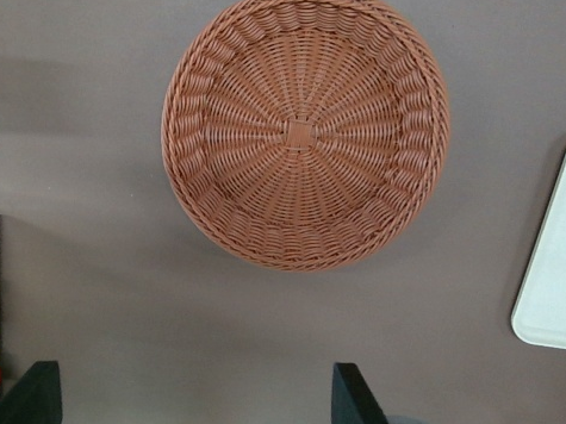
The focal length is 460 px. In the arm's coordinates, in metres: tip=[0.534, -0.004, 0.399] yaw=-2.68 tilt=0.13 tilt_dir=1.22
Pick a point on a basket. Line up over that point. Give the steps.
Basket: at (305, 126)
Spot straight below the gripper: (253, 182)
Gap right in the image ≈ 0.058 m
Gap up in the image ≈ 0.064 m
Image right, in the arm's axes = (cos(yaw), sin(yaw)) = (cos(-2.68), sin(-2.68)) = (-0.895, -0.445)
Image up, in the arm's axes = (-sin(yaw), cos(yaw)) = (0.445, -0.895)
Move = gap right * image right + gap up * image up = 0.058 * (-0.895, -0.445) + 0.064 * (0.445, -0.895) = (-0.023, -0.083) m
New position = tip + move = (0.534, -0.004) + (-0.023, -0.083) = (0.511, -0.087) m
Distance to move = sqrt((-0.023)^2 + (-0.083)^2) = 0.086 m
Lined up before the move (within 0.02 m)? 0.086 >= 0.02, so no
